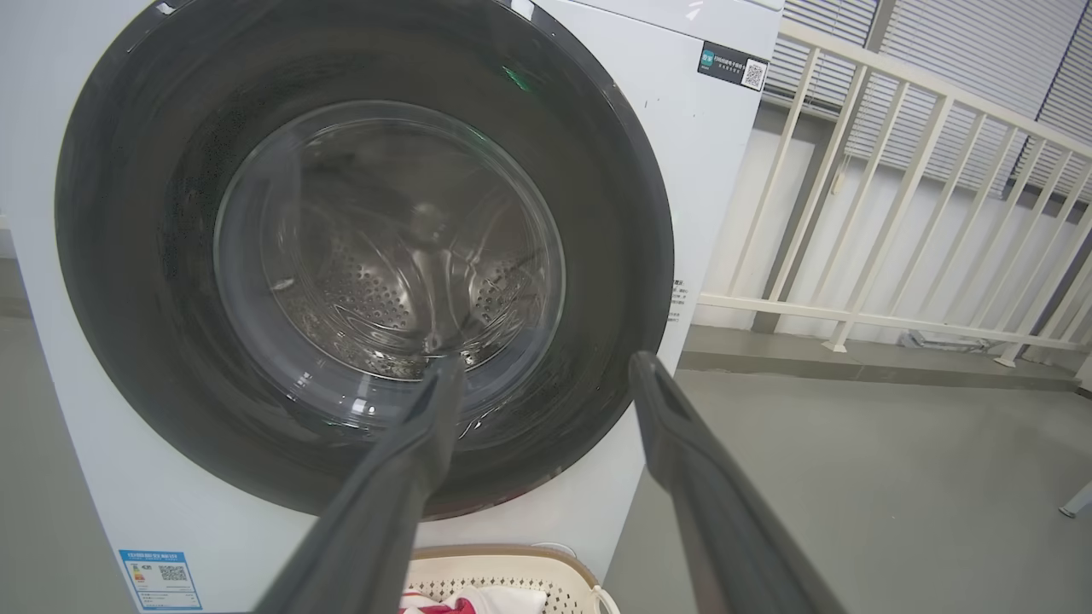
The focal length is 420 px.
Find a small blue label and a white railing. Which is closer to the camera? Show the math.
Small blue label: pixel (157, 570), depth: about 44.6 cm
White railing: pixel (828, 43), depth: about 115.9 cm
Depths: 44.6 < 115.9
Answer: small blue label
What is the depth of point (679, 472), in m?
0.07
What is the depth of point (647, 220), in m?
0.35
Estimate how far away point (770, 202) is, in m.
1.57
